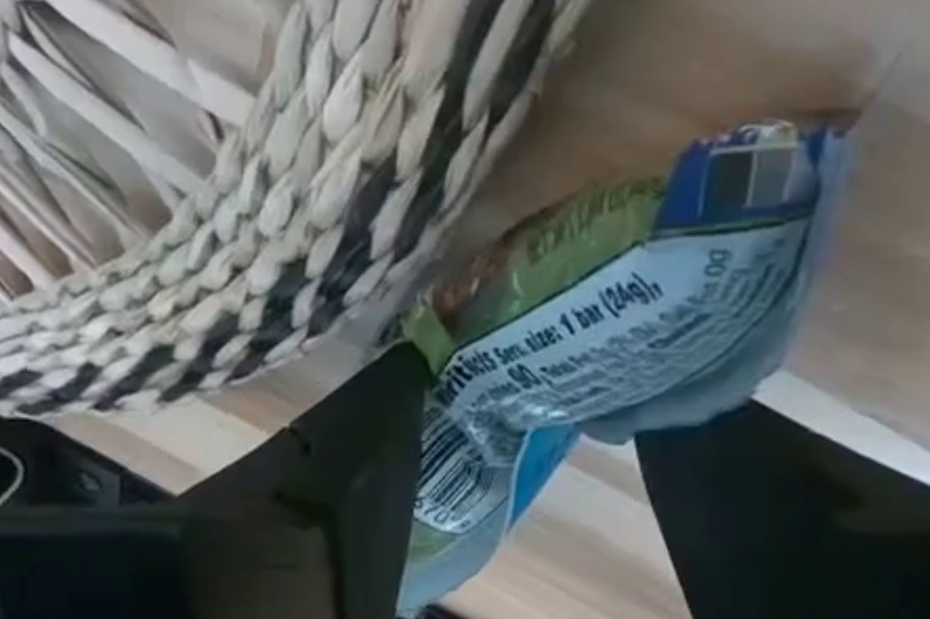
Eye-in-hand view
Lateral offset, tool tip to the light-blue granola bar seen at [674, 332]? Reply in plain English.
=> About 13 millimetres right.
